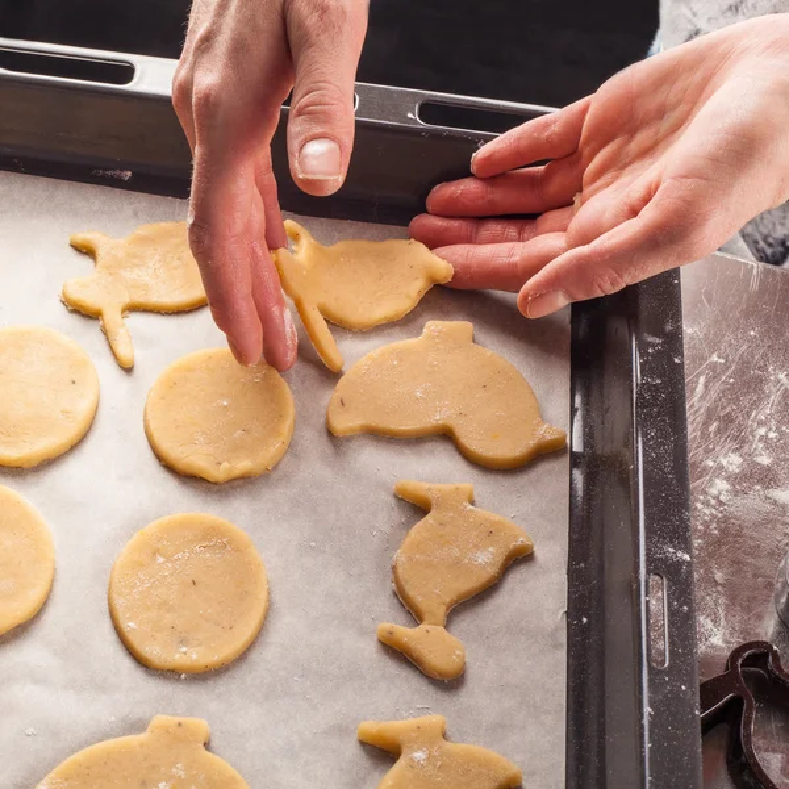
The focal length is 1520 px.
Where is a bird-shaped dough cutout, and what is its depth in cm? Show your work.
Pixel: (445, 397)
Edge pixels: (345, 376), (563, 431)
Span in the image = sqrt((563 - 345)**2 + (431 - 376)**2) = 225 px
Physical span ~ 9.0 cm
Distance = focal length * physical span / span in the image = 1520 * 9.0 / 225 = 60.8 cm
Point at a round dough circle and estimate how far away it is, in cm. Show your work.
Pixel: (188, 593)
Edge pixels: (132, 652), (245, 534)
Span in the image = sqrt((245 - 132)**2 + (652 - 534)**2) = 163 px
Physical span ~ 5.9 cm
Distance = focal length * physical span / span in the image = 1520 * 5.9 / 163 = 55.0 cm
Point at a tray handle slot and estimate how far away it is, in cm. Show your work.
Pixel: (472, 116)
Edge pixels: (417, 113), (542, 113)
Span in the image = 542 - 417 = 125 px
Physical span ~ 6.2 cm
Distance = focal length * physical span / span in the image = 1520 * 6.2 / 125 = 75.4 cm
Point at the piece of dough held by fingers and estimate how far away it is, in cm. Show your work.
Pixel: (354, 283)
Edge pixels: (286, 291), (451, 272)
Span in the image = sqrt((451 - 286)**2 + (291 - 272)**2) = 166 px
Physical span ~ 7.0 cm
Distance = focal length * physical span / span in the image = 1520 * 7.0 / 166 = 64.1 cm
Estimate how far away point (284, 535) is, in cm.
57.6
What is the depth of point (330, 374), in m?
0.624
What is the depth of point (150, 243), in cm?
64.4
